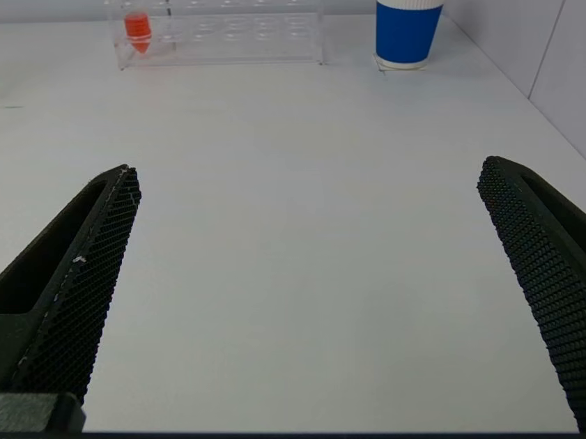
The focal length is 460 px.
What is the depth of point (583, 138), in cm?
37.3
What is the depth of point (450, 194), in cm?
33.7
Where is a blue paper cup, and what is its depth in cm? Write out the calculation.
Pixel: (408, 4)
Opposite edges: (376, 18), (438, 18)
Apparent size = 438 − 376 = 62 px
Actual size ≈ 6.3 cm
Depth = focal length × actual size ÷ apparent size = 460 × 6.3 ÷ 62 = 46.7 cm
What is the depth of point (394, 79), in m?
0.490
